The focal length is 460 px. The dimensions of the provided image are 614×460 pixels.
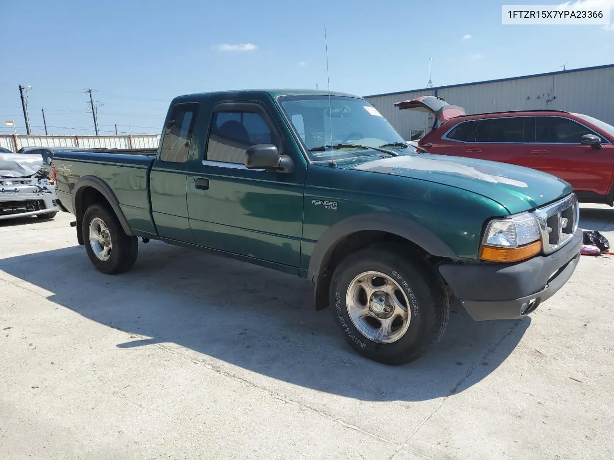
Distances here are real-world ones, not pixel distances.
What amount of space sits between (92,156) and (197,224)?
6.50ft

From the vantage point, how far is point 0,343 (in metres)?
3.68

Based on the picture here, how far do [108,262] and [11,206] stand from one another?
16.5ft

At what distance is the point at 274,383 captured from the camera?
2.97 m

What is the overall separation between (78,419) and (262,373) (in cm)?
112

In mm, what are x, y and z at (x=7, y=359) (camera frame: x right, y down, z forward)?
(-2228, 962, 3412)

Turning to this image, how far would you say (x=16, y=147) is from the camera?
27.2m

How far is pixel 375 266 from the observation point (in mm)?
3016

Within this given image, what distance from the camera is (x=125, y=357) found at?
11.1 feet

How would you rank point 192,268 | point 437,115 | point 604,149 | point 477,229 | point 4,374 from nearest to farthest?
point 477,229 < point 4,374 < point 192,268 < point 604,149 < point 437,115

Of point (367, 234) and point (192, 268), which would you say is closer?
point (367, 234)

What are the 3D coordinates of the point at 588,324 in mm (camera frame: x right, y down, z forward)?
(2259, 757, 3684)

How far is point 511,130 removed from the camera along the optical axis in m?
8.00

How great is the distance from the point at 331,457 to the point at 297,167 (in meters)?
1.95

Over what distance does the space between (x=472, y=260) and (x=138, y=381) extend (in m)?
2.28

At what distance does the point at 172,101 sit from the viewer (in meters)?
4.44

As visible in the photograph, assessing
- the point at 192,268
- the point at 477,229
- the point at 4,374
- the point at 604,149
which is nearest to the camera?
the point at 477,229

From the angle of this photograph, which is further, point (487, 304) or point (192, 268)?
point (192, 268)

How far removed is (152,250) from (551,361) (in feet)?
17.4

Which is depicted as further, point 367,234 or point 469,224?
point 367,234

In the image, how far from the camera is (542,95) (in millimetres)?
18766

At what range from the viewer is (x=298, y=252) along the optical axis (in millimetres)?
3484

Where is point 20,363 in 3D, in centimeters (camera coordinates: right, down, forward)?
(-209, 97, 334)
